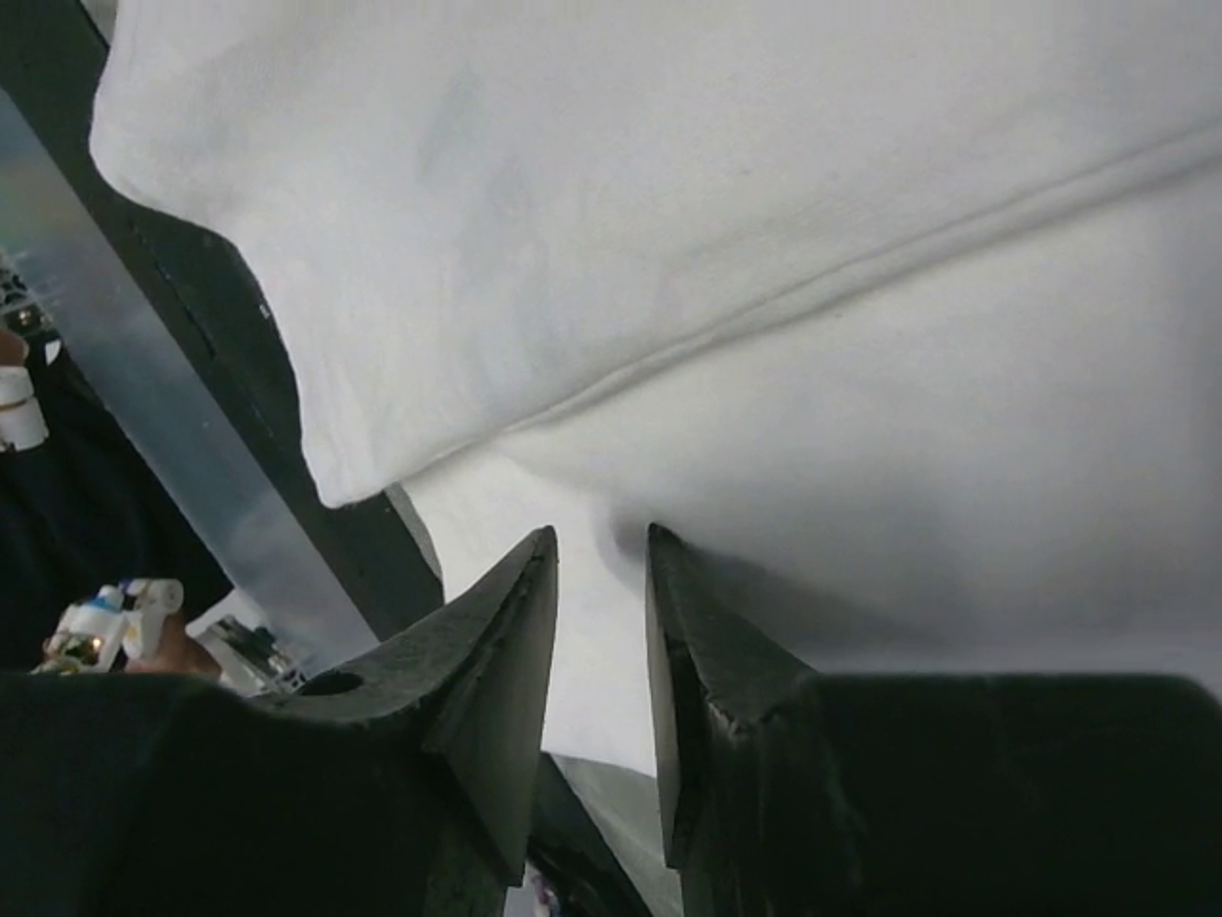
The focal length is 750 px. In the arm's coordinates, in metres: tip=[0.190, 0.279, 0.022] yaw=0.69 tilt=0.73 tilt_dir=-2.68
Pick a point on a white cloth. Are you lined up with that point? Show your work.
White cloth: at (493, 209)
Spot straight below the gripper: (620, 530)
Error right in the image ≈ -0.031 m
Error up in the image ≈ 0.058 m
Image right, in the arm's axes = (cos(yaw), sin(yaw)) = (cos(0.69), sin(0.69)) = (0.771, 0.637)
Image up, in the arm's axes = (-sin(yaw), cos(yaw)) = (-0.637, 0.771)
Move = error right · image right + error up · image up = -0.031 · (0.771, 0.637) + 0.058 · (-0.637, 0.771) = (-0.061, 0.025) m
Target = tip + move = (0.190, 0.279) + (-0.061, 0.025) = (0.129, 0.304) m
Distance to move = √((-0.061)² + 0.025²) = 0.066 m
Lined up (within 0.02 m)? 0.066 ≥ 0.02, so no
